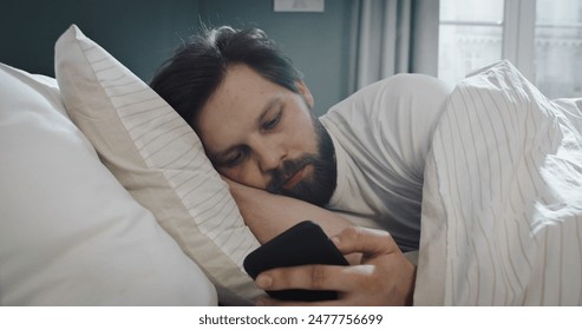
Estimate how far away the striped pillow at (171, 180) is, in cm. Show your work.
Edge pixels: (55, 54), (262, 293)
Actual size: about 37.2 cm
Apparent size = sqrt((262 - 55)^2 + (293 - 54)^2) = 316 px
Focal length: about 570 px
Depth = focal length * actual size / apparent size = 570 * 37.2 / 316 = 67.1 cm
